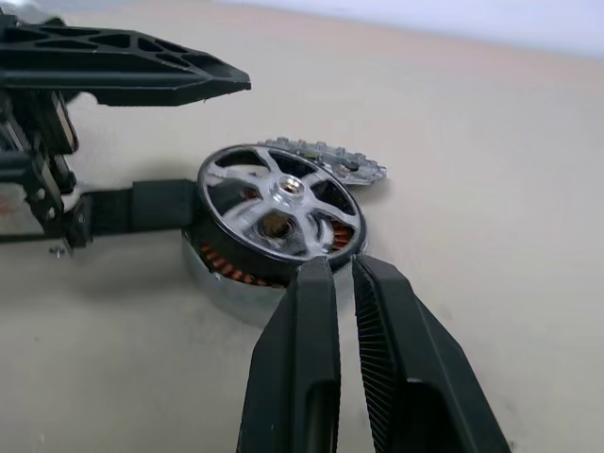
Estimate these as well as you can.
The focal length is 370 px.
- How far off is point (116, 84) from whoever took this picture? Measure in metres. Digits only.
= 0.119
- distance from camera to point (345, 225)? Measure in metres. Digits only.
= 0.181
- Quick check: how far is point (84, 49) from point (116, 84)? Measure in metres. Digits only.
= 0.016
- Estimate the real-world distance between point (168, 43) and point (436, 354). Measure in metres. Digits only.
= 0.134
- Is point (232, 342) at less than 0.09 metres from the camera? True or false?
= False
